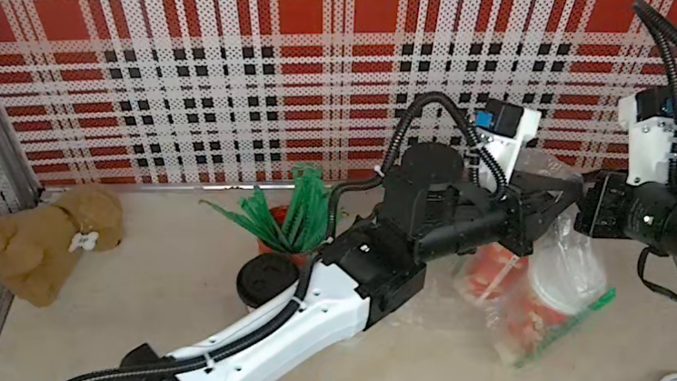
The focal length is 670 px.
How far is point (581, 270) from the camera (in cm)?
72.4
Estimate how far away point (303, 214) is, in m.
0.99
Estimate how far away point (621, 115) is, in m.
0.65
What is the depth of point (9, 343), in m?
1.04
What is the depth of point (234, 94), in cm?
112.5
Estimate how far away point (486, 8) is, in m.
1.01
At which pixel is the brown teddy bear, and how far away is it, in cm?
(32, 250), 98.5 cm
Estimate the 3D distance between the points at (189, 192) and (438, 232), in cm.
75.0
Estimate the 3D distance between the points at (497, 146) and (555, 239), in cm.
14.1
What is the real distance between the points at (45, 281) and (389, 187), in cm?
68.0
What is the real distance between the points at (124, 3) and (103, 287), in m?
0.44
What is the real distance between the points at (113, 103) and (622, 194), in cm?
83.7
